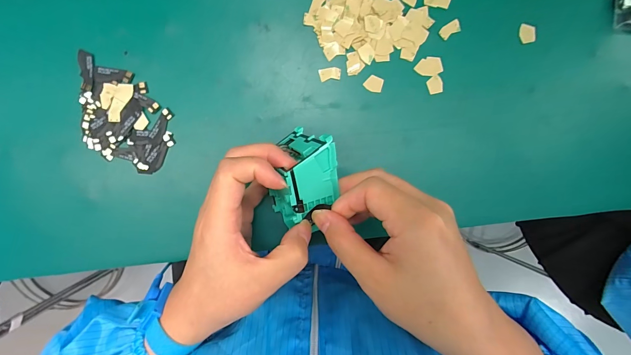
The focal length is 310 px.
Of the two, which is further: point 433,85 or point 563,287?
point 563,287

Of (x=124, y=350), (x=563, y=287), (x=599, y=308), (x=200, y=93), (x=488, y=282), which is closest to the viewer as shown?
(x=124, y=350)

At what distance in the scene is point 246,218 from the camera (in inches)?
10.35

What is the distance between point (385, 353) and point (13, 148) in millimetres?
457

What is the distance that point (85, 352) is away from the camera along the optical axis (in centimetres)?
23.6

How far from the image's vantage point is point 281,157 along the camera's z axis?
223 mm

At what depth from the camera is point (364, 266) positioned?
0.644 feet

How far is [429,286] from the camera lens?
17.8 centimetres

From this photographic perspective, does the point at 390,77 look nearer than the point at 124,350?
No

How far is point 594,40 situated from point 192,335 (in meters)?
0.434

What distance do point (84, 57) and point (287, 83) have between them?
7.33 inches

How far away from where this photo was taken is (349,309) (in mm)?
255

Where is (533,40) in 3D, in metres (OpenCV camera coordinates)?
(0.204, -0.129, 0.299)

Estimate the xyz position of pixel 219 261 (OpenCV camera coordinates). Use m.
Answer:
(-0.062, 0.054, 0.197)

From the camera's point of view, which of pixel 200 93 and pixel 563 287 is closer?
pixel 200 93

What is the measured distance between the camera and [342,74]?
29.3 centimetres

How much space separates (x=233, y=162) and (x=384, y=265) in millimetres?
114

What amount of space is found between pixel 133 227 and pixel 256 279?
0.566 feet

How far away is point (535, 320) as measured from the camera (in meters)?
0.248

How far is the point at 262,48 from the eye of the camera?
281 millimetres

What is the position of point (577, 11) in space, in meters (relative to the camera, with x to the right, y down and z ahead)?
(0.241, -0.153, 0.296)

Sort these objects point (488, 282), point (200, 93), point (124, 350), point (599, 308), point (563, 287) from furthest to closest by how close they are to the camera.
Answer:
1. point (488, 282)
2. point (563, 287)
3. point (599, 308)
4. point (200, 93)
5. point (124, 350)

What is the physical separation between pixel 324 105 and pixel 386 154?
0.252 ft
